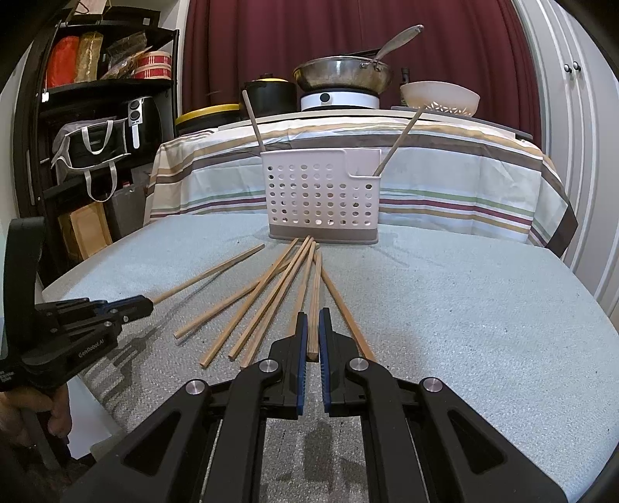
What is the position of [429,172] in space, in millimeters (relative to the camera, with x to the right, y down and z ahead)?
(255, -192, 444)

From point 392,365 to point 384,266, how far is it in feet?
0.514

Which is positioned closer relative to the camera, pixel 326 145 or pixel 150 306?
pixel 150 306

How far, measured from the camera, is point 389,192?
19.57 inches

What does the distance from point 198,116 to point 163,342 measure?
833 millimetres

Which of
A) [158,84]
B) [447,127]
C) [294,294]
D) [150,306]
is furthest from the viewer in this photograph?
[158,84]

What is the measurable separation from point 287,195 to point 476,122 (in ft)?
1.708

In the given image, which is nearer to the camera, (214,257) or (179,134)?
(214,257)

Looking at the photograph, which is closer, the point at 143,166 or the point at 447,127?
the point at 447,127

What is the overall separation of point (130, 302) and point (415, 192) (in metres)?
0.536

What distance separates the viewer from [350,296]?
0.807 ft

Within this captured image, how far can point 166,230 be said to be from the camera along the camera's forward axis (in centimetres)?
48.8

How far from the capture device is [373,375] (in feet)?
0.218

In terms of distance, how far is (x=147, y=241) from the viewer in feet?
1.415

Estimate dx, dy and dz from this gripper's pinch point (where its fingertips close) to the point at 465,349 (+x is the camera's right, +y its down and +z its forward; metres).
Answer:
(0.131, 0.039, 0.034)

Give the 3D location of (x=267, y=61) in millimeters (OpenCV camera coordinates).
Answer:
(-221, -991, 852)

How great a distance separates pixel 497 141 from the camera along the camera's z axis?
1.145 ft

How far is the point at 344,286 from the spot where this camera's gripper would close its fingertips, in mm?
138

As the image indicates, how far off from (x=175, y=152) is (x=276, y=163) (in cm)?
62.5

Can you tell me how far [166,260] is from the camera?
0.341 m

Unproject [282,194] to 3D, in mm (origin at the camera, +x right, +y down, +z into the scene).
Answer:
(-46, -106, 365)

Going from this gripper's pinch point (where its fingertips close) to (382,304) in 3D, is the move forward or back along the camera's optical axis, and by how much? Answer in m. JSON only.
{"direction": "forward", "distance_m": 0.100}

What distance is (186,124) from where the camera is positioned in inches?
27.58

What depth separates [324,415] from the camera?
0.132m

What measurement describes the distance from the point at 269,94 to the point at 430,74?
0.701 m

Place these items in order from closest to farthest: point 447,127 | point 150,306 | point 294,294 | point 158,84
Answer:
point 150,306 < point 294,294 < point 447,127 < point 158,84

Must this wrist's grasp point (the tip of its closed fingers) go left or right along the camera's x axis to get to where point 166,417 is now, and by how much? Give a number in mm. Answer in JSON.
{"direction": "left", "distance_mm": 41}
